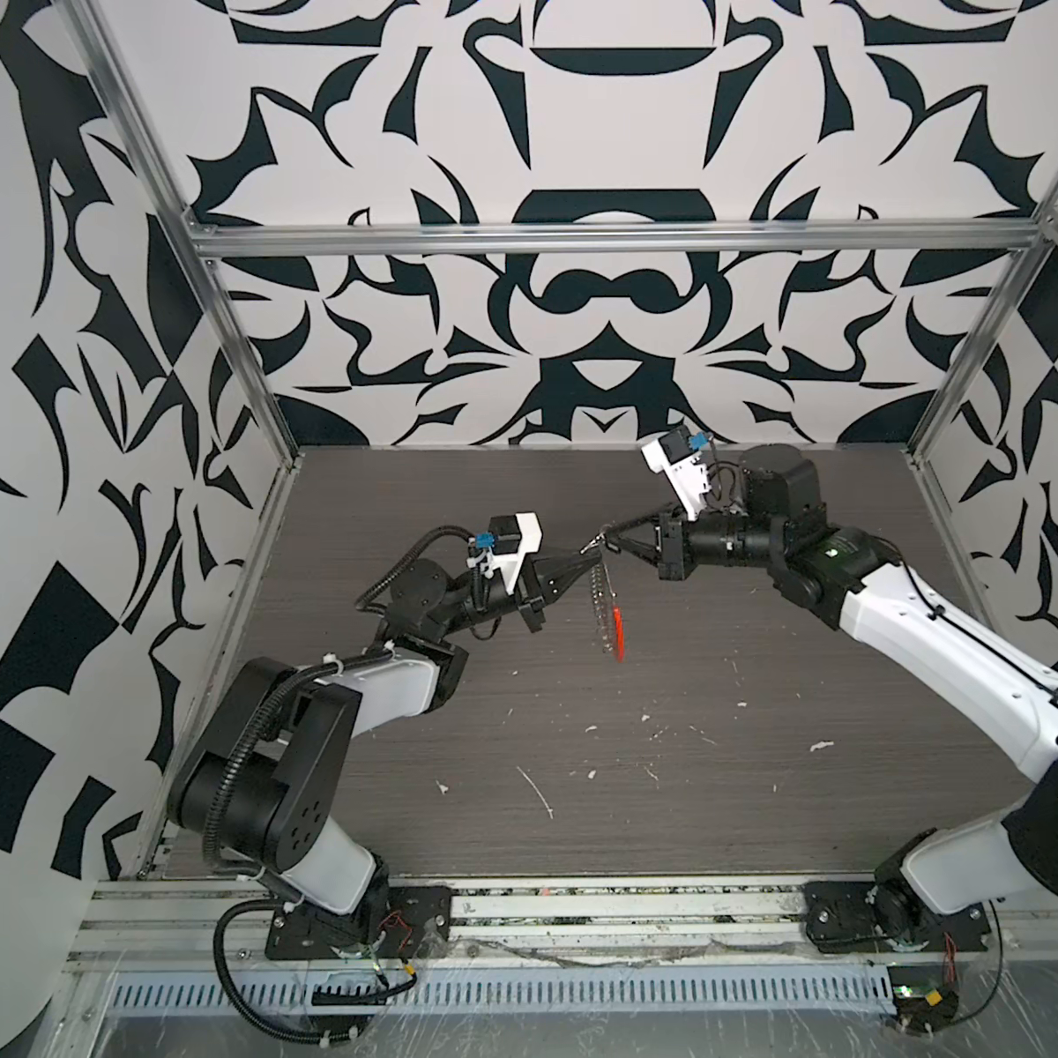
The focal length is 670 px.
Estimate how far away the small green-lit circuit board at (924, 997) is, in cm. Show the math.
Edge pixels: (891, 997), (958, 997)
True size ≈ 7.0 cm
Size in pixels = 958 - 891 = 67 px
Distance = focal length × true size / size in pixels = 670 × 7.0 / 67 = 70.0 cm
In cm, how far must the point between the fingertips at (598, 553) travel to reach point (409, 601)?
21.6
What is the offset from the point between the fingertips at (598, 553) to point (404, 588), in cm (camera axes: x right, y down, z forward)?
-19.4, 3.0, -9.4
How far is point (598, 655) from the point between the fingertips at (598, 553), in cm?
27.7
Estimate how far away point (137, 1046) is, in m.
0.687
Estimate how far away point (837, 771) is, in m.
0.875
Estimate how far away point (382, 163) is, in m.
0.892
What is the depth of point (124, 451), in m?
0.844
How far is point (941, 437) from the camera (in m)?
1.232
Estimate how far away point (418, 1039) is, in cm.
68.6
